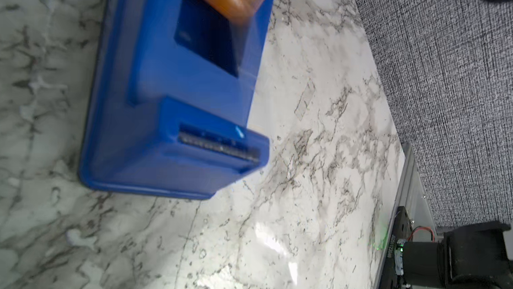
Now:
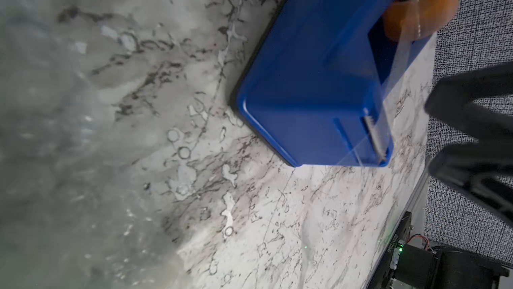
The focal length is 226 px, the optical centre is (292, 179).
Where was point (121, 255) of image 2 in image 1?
out of view
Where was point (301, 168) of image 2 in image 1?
[212, 201]
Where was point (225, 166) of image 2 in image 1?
[72, 232]
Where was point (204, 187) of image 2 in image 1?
[38, 266]
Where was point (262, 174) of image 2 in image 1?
[144, 225]
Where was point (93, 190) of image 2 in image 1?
out of view
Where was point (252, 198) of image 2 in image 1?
[135, 257]
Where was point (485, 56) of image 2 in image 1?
[420, 34]
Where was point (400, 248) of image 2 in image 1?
[400, 249]
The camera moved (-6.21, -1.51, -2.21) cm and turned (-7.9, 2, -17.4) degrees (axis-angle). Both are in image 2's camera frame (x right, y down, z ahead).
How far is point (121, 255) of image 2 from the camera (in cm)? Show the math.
Same point in image 1: out of view, so can't triangulate
Estimated depth ≈ 8.5 cm
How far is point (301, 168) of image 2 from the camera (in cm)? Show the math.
Same point in image 1: (212, 201)
Lens distortion: small
Without the rotation = (212, 201) rotated by (7.9, -2, 17.4) degrees = (205, 144)
Shift in x = 205 - 301 = -96 px
Pixels from centre = 205 - 292 = -87 px
Depth = (focal length · move right - pixels from centre · move ahead) / shift = (226 · (-6.21) - (-87) · (-2.21)) / (-96) = (-1403.46 - 192.27) / (-96) = -1595.73 / (-96) = 16.6 cm
